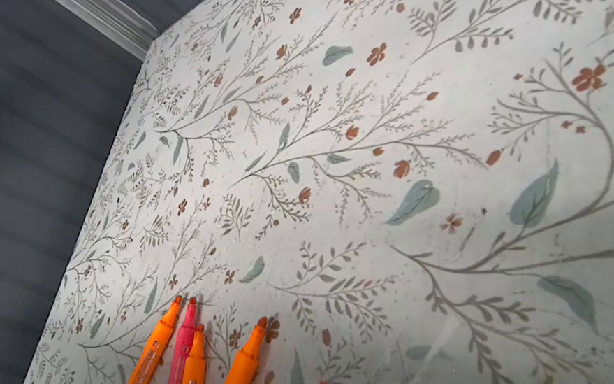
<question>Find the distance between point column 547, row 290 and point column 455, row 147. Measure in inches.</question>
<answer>3 in</answer>
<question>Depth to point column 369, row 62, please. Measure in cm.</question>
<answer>36 cm</answer>
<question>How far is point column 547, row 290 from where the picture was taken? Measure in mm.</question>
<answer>226 mm</answer>
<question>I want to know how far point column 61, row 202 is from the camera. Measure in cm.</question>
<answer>69 cm</answer>
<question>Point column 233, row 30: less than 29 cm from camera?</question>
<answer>no</answer>
